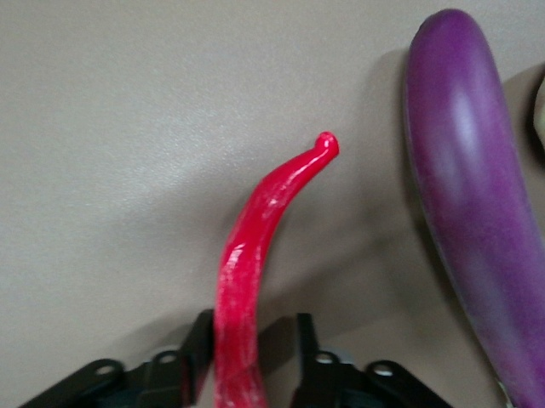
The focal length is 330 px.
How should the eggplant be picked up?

Grip it gently around the middle so its skin doesn't bruise.

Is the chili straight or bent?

Bent towards its tip

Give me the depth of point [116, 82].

Around 144 millimeters.

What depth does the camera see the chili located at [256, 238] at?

136 millimeters, roughly.

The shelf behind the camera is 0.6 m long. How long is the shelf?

0.6 m

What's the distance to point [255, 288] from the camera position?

Estimated at 138 millimeters.

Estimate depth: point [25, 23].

I'd estimate 139 millimeters.

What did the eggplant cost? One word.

Unknown

